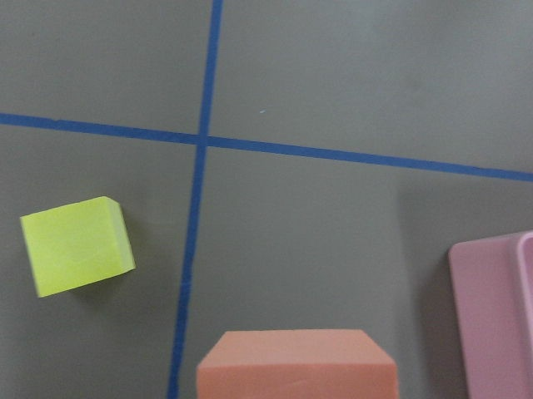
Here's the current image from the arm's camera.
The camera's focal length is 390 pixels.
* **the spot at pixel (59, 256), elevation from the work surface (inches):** 2.5
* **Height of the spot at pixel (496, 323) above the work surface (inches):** 2.5
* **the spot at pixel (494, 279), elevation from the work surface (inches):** 2.8
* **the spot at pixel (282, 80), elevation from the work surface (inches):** 0.0
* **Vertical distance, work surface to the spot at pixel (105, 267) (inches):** 2.5
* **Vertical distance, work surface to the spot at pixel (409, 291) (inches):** 0.0
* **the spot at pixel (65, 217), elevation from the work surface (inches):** 2.5
